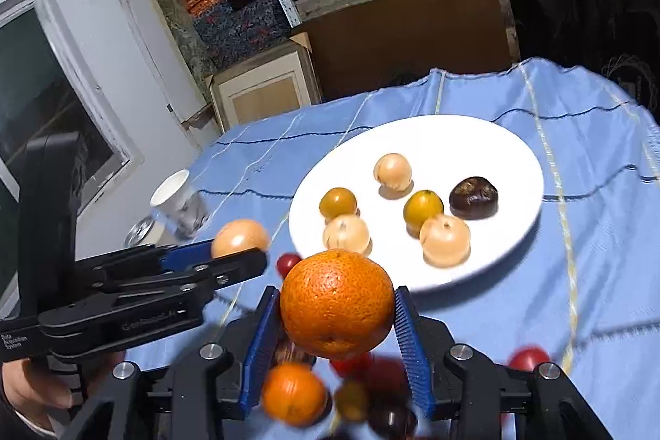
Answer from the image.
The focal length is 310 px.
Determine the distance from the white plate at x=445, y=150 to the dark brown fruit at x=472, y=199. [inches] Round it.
Approximately 5in.
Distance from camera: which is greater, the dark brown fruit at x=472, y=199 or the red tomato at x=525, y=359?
It's the dark brown fruit.
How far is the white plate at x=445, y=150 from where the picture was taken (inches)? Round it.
About 14in.
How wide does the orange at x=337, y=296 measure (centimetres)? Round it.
Looks like 4cm.
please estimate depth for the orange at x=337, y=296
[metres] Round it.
0.10m from the camera.
